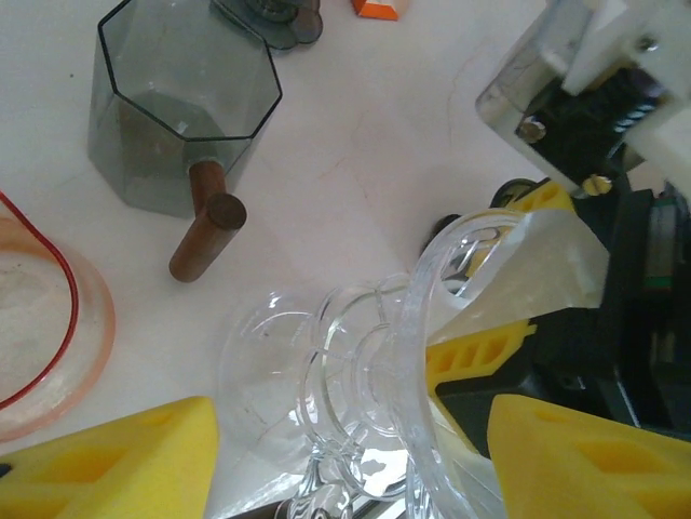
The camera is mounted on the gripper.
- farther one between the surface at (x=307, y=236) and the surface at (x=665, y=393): surface at (x=307, y=236)
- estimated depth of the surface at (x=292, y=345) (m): 0.289
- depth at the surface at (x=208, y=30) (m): 0.228
